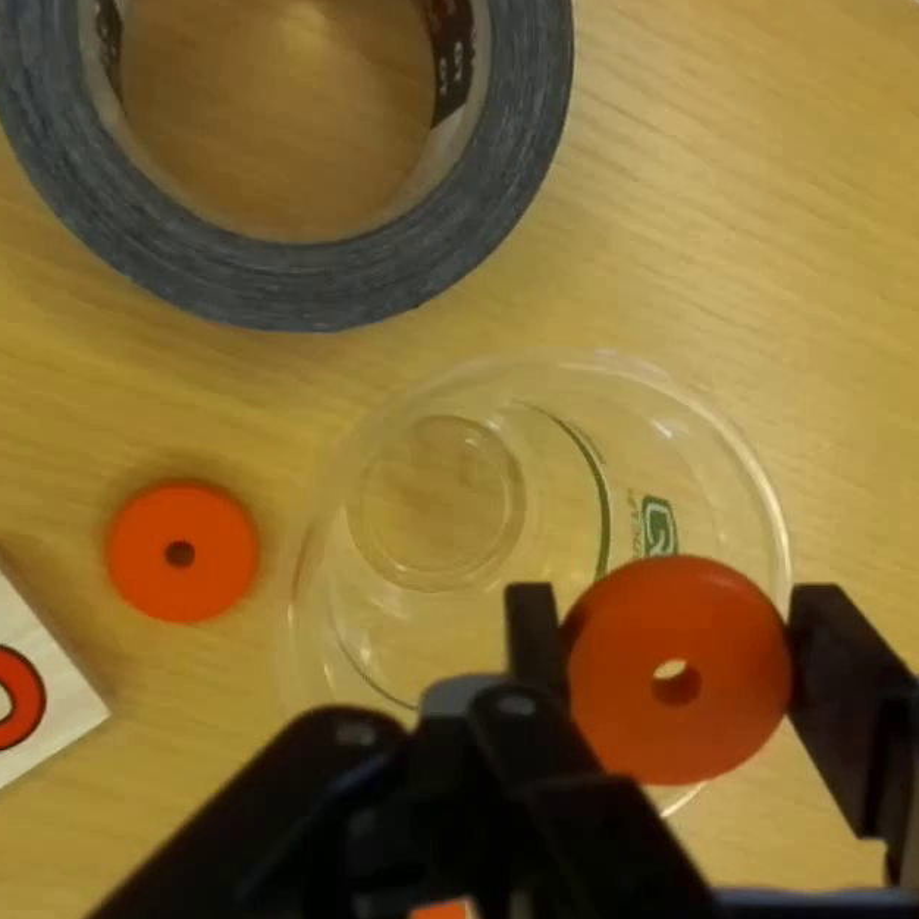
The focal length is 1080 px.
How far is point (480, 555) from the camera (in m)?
0.30
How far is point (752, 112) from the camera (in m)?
0.29
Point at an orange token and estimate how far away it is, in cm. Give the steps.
Pixel: (677, 692)
Edge pixels: (664, 556), (692, 783)
Apparent size = √((692 − 664)² + (783 − 556)²) = 229 px
Actual size ≈ 3.6 cm
Depth = focal length × actual size ÷ apparent size = 1080 × 3.6 ÷ 229 = 17.0 cm
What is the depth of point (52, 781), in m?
0.28
